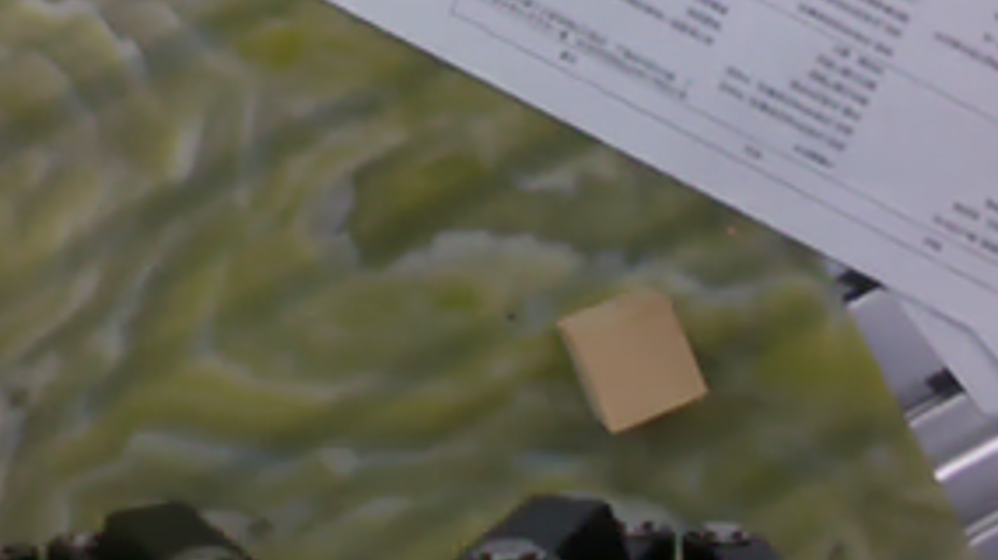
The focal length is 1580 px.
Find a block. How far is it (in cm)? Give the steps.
Position in the image: (639, 376)
Edge pixels: (611, 302), (655, 413)
Apparent size = sqrt((655 - 611)**2 + (413 - 302)**2) = 119 px
Real size ~ 3.4 cm
Distance from the camera = focal length * real size / apparent size = 1580 * 3.4 / 119 = 45.1 cm
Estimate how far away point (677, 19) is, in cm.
47.8
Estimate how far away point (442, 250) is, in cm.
47.3
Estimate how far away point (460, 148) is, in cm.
47.5
